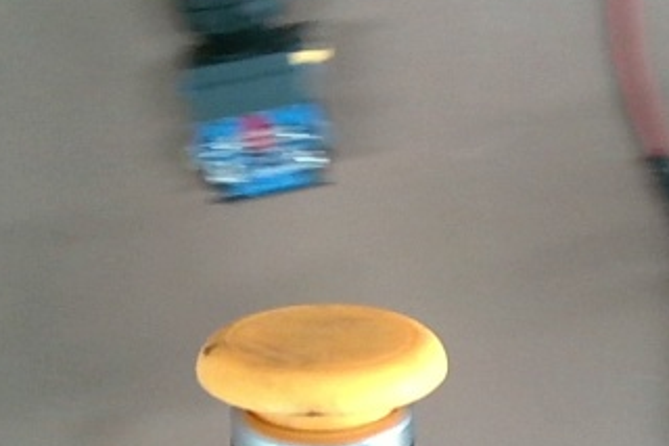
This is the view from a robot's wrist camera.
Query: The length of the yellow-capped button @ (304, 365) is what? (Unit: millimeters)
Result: 38
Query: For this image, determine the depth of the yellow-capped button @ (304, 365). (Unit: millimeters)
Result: 118
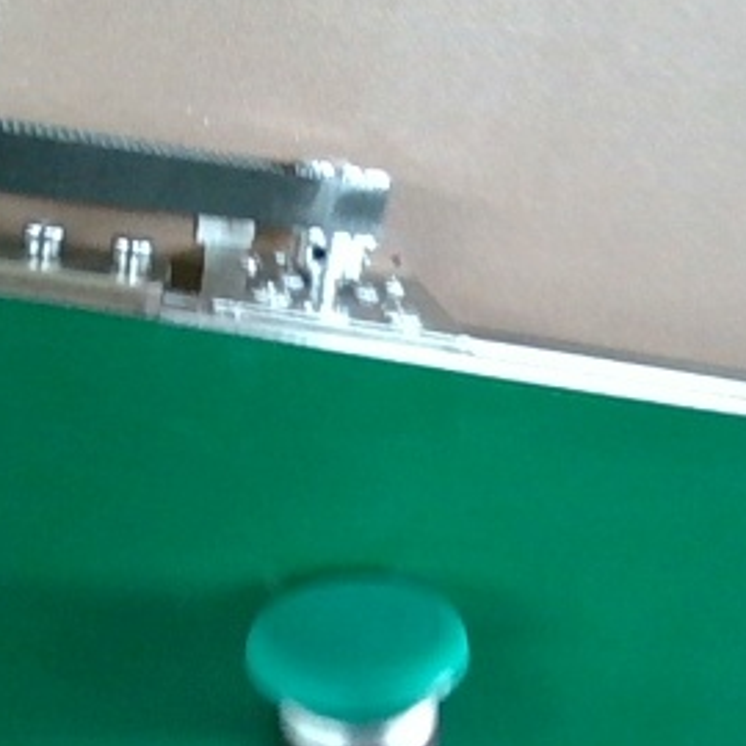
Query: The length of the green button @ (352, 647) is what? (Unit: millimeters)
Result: 42
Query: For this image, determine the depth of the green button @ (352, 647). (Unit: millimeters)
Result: 198
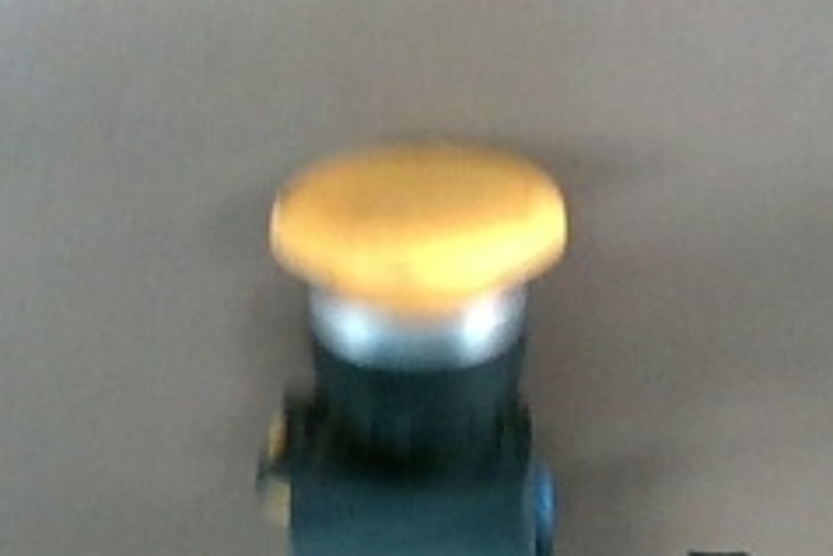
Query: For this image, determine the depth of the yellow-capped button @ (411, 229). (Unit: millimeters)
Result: 177
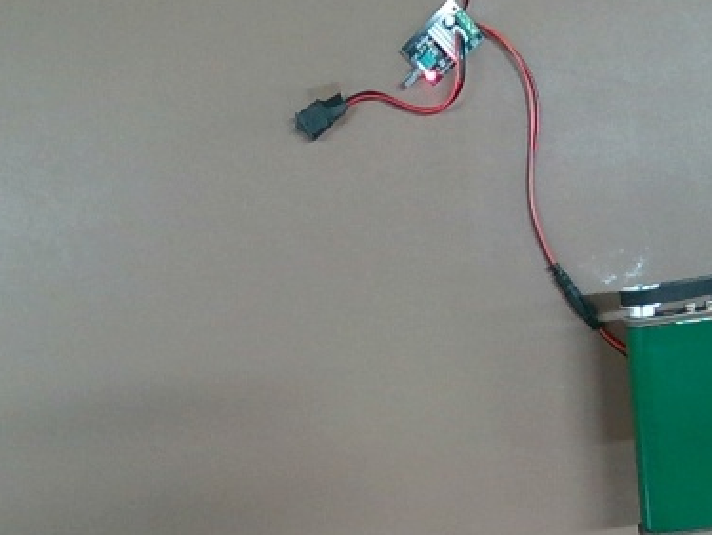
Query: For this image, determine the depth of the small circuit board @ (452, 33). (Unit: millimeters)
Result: 520
